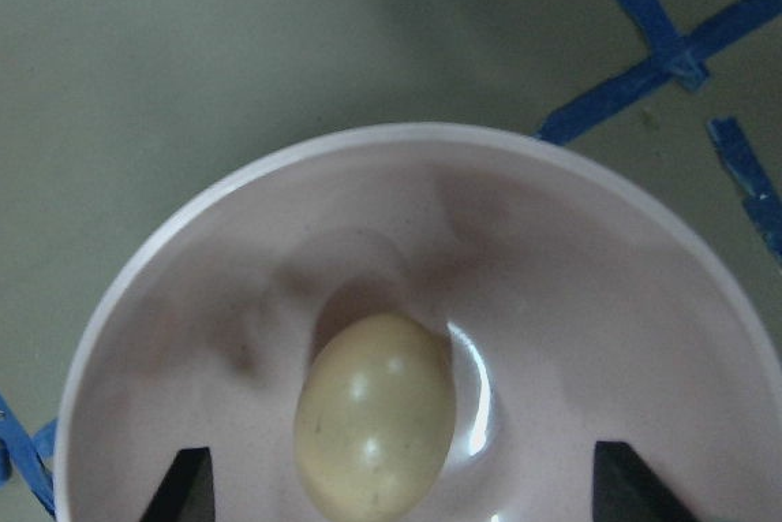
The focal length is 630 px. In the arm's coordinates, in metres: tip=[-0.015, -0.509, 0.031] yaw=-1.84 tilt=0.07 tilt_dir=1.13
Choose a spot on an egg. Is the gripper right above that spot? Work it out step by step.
Egg: pixel (374, 421)
Going straight down, the gripper lands at: (397, 462)
Offset right in the image ≈ -0.006 m
Offset up in the image ≈ 0.011 m
Image right, in the arm's axes = (cos(yaw), sin(yaw)) = (cos(-1.84), sin(-1.84)) = (-0.266, -0.964)
Image up, in the arm's axes = (-sin(yaw), cos(yaw)) = (0.964, -0.266)
Move = offset right * image right + offset up * image up = -0.006 * (-0.266, -0.964) + 0.011 * (0.964, -0.266) = (0.012, 0.003) m
Target = tip + move = (-0.015, -0.509) + (0.012, 0.003) = (-0.003, -0.506) m
Length of the move = sqrt(0.012^2 + 0.003^2) = 0.012 m
Lined up (within 0.02 m)? 0.012 < 0.02, so yes
